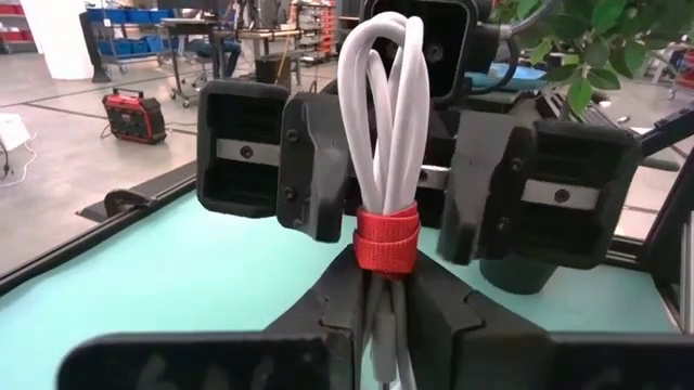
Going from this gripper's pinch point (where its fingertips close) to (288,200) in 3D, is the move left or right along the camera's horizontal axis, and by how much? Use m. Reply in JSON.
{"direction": "left", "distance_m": 0.037}

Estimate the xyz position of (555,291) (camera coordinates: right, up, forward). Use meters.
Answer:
(0.257, -0.117, 0.435)

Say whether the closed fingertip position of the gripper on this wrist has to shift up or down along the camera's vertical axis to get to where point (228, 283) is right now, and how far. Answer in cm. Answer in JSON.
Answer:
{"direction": "down", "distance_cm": 8.6}

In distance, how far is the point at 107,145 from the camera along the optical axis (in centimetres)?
326.7

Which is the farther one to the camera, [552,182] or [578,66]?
[578,66]

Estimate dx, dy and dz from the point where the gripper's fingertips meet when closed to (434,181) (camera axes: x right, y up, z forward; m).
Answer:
(0.024, 0.026, 0.034)

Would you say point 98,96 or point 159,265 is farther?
point 98,96

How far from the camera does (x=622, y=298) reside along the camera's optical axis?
42.6cm

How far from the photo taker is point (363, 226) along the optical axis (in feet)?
0.298

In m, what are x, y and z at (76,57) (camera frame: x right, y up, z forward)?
(-3.803, 1.955, 4.827)

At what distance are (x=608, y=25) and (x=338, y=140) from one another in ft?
0.988

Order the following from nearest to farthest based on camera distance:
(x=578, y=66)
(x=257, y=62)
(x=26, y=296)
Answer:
(x=578, y=66), (x=26, y=296), (x=257, y=62)

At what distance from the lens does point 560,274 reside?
0.464m

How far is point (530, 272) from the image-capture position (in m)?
0.411

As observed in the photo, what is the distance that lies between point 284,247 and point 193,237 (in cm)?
13.7

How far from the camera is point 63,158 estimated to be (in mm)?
2968

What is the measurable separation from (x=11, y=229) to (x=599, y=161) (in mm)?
2884

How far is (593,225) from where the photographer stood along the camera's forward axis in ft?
0.496

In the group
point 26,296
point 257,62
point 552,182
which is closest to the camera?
point 552,182

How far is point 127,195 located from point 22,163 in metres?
3.310

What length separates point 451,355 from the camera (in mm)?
63

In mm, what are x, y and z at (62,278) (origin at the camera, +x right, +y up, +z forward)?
(-355, -100, 429)

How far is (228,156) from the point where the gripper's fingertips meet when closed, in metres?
0.097

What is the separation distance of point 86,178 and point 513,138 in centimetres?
330.4

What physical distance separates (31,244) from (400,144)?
2.617 metres

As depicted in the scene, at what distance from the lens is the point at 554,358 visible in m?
0.038

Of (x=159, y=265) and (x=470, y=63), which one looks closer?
(x=470, y=63)
